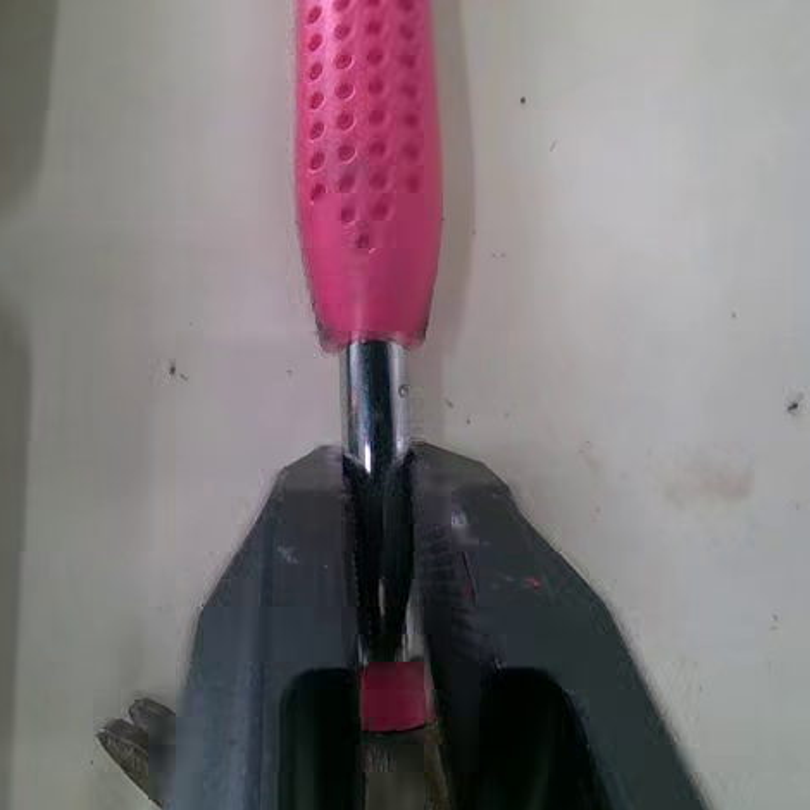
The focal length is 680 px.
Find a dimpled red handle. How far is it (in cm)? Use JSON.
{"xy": [369, 119], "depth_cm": 9.6}
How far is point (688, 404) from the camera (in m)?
0.104
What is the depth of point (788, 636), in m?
0.099
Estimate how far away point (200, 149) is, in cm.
10.9
